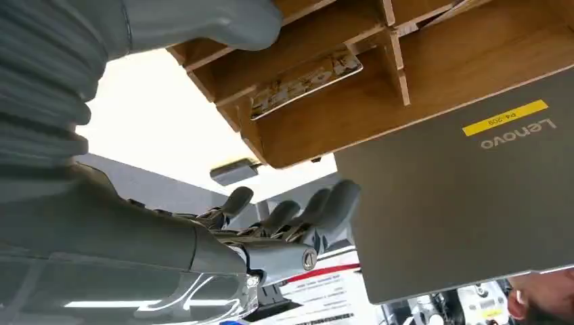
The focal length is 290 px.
**Question:** If I'm looking through this camera, how far away is the card at (307, 81)? Round it.
**Answer:** roughly 14 cm

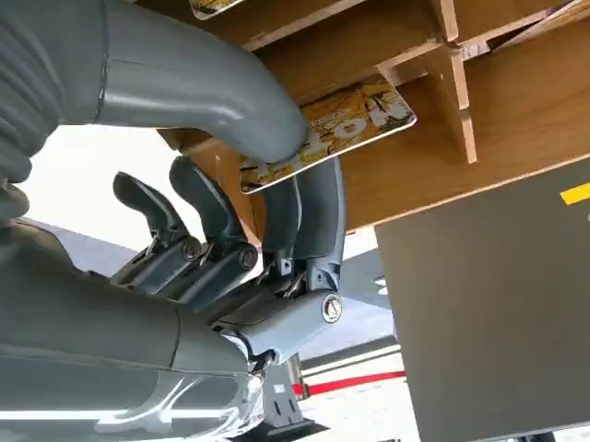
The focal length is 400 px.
**Question:** If I'm looking through this camera, how far away is the surface at (404, 203)? Round it.
**Answer:** roughly 17 cm

